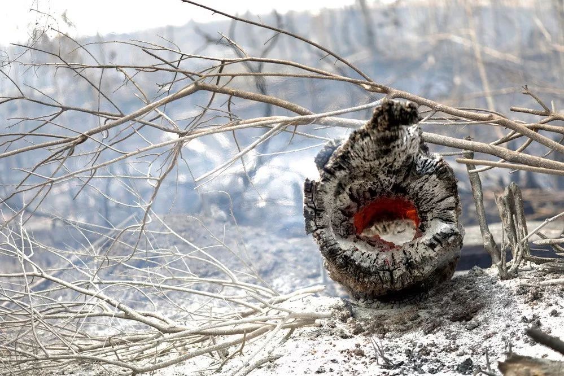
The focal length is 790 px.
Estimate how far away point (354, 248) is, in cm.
150.5
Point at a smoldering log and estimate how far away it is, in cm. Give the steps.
Position in the image: (385, 209)
Edges: (375, 109), (393, 298)
Size in pixels = sqrt((393 - 375)^2 + (298 - 109)^2) = 190 px
Physical size ≈ 36.0 cm
Distance from the camera = focal length * physical size / size in pixels = 790 * 36.0 / 190 = 149.7 cm
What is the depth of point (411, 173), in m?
1.488
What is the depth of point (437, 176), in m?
1.483
